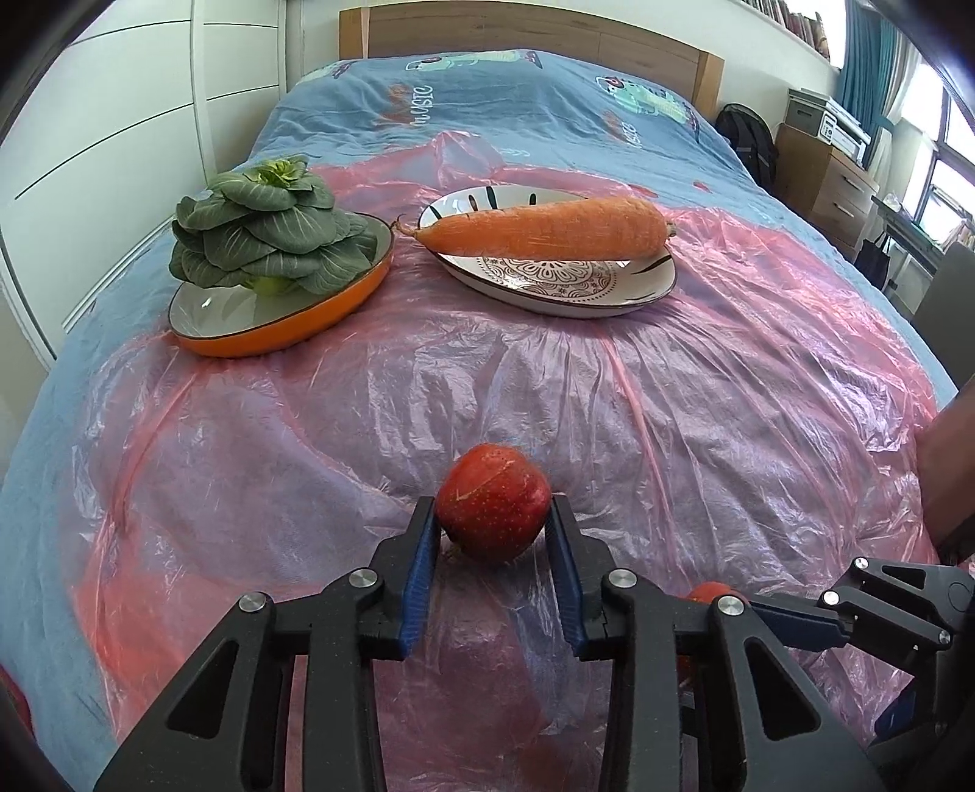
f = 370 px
A shout from the camera bounces off each object. Which of the red apple at (492, 510) or the large carrot at (542, 228) sends its echo back slower?
Answer:
the large carrot
To bring the camera into contact with one of the red apple at (492, 510) or the large carrot at (542, 228), which needs more travel?
Answer:
the large carrot
